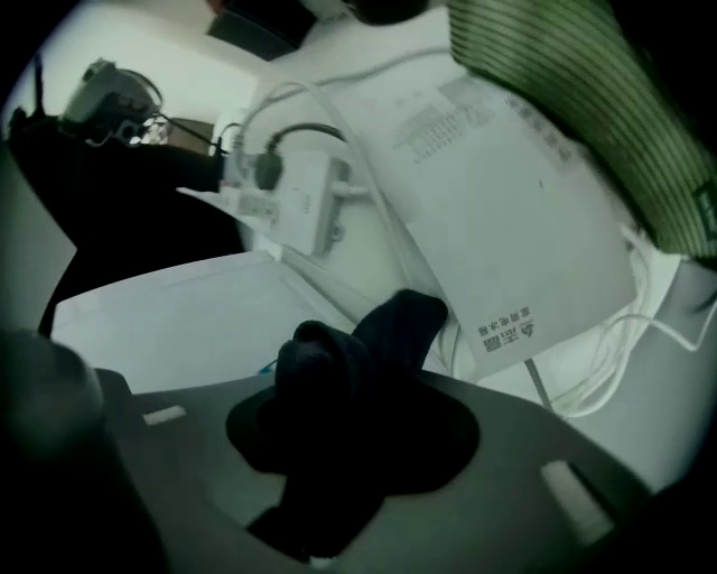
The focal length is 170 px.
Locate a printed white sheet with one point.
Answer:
[527,213]

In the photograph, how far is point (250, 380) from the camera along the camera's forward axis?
8.2 cm

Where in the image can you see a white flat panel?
[168, 326]

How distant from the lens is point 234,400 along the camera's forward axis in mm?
64

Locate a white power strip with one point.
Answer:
[299,200]
